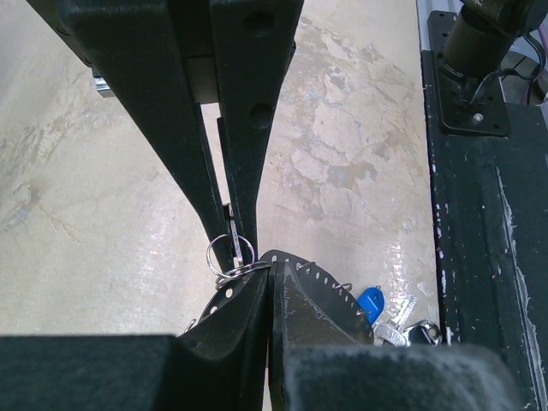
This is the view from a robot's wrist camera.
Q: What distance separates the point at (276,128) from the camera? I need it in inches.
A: 14.6 in
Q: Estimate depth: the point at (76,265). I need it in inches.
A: 11.8 in
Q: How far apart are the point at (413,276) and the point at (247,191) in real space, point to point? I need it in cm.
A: 21.3 cm
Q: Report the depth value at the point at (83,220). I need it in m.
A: 0.320 m
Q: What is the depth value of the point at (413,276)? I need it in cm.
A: 29.4 cm
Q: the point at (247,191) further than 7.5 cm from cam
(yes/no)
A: Yes
